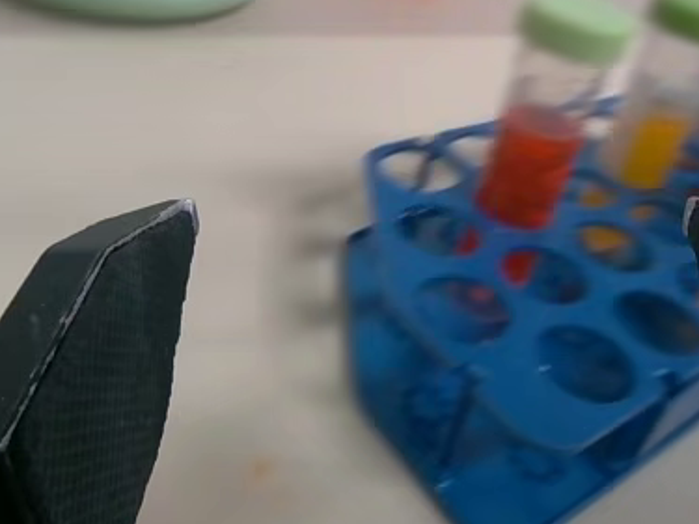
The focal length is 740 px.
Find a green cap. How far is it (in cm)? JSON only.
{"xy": [575, 27], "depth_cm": 21.3}
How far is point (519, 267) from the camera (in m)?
0.245
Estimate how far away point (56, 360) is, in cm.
6.3
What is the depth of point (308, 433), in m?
0.216
